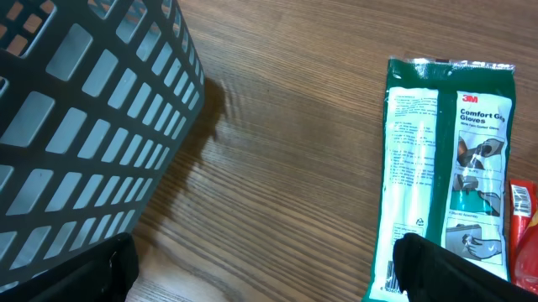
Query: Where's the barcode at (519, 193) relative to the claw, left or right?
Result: right
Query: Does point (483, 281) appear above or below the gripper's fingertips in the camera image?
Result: below
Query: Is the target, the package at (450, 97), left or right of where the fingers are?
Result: right
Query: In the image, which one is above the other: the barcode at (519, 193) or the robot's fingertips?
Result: the barcode at (519, 193)
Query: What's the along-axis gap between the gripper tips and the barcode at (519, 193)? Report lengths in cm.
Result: 17.0 cm
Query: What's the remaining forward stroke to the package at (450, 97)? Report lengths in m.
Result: 0.230 m
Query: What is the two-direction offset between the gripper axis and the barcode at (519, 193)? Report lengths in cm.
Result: right: 26.8 cm; down: 9.4 cm
